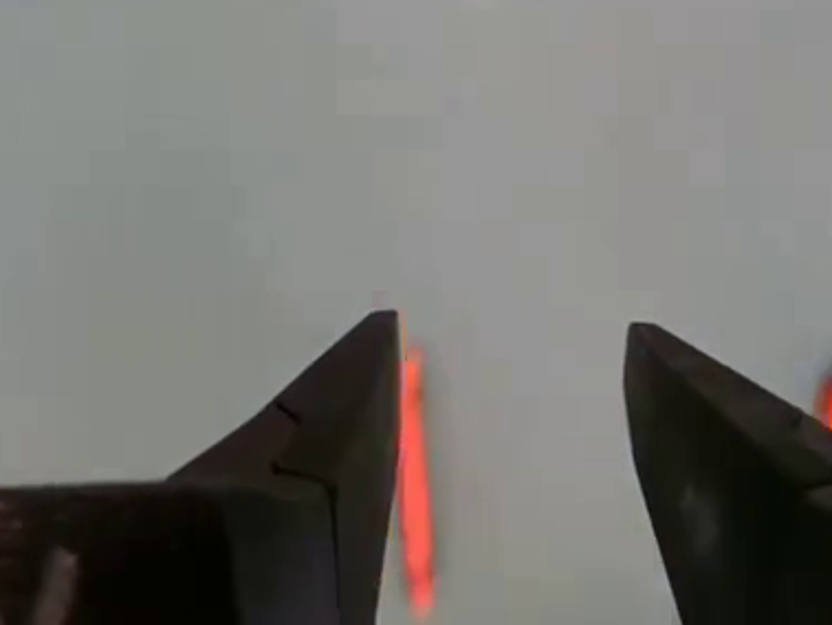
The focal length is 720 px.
**Operator question: how far should I jog the arm left/right and up/down to center on the orange crayon at x=414, y=472 (centimetres)?**
2.4 cm left, 8.7 cm down.

**Along the gripper's pointing direction, would the orange crayon at x=414, y=472 lie beyond a 10 cm advance? Reply YES or NO.**
NO.

